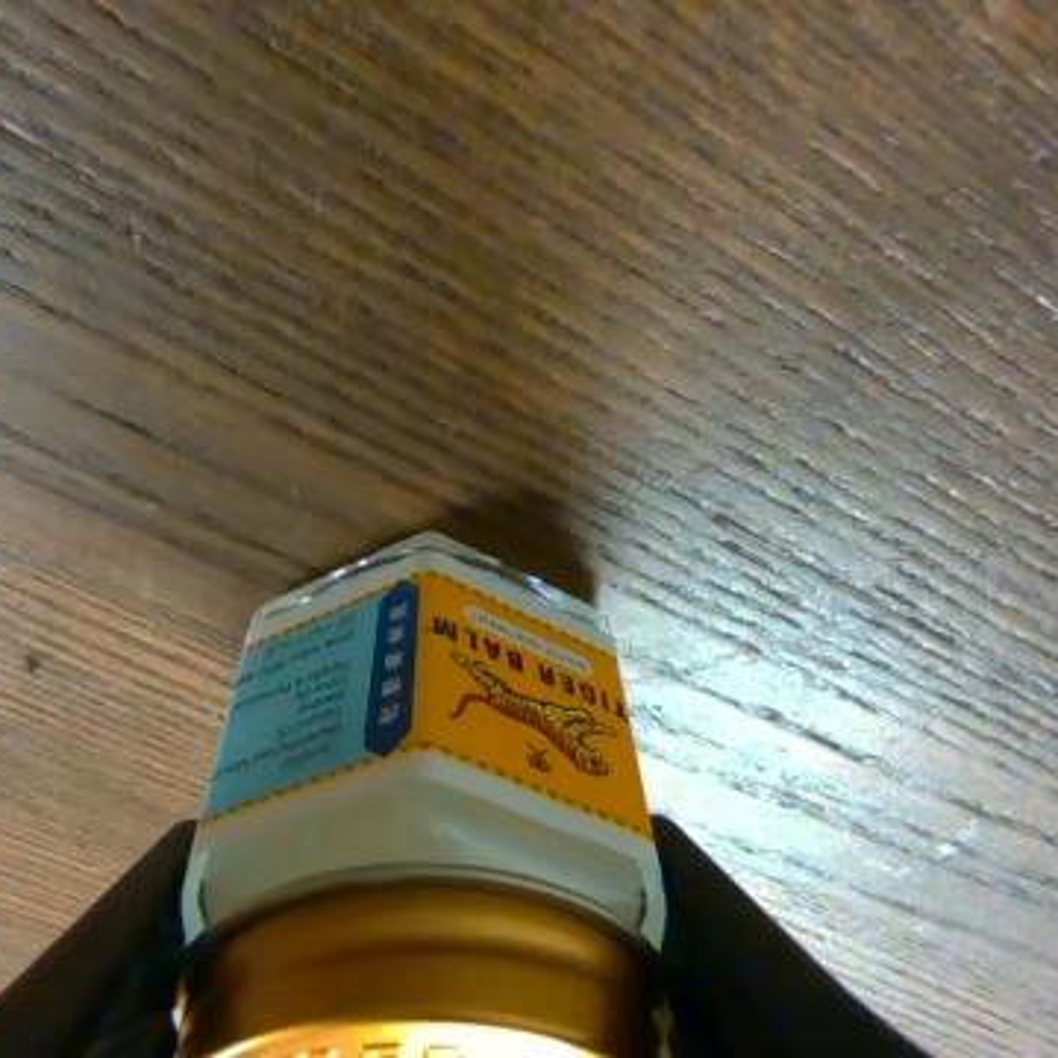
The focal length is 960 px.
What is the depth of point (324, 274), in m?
0.09
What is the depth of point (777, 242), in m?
0.08
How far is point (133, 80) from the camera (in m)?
0.08
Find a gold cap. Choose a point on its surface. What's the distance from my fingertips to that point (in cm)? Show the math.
Where the fingertips would meet: pixel (423, 870), depth ≈ 9.5 cm
Gold cap: pixel (412, 968), depth ≈ 6.8 cm
Forward = object depth − fingertip depth = 6.8 − 9.5 = -2.7 cm
Right of the fingertips ≈ 0.0 cm
Down from the fingertips ≈ -0.2 cm
Total distance = √(forward² + right² + down²) = √((-2.7)² + 0.0² + (-0.2)²) = 2.7 cm
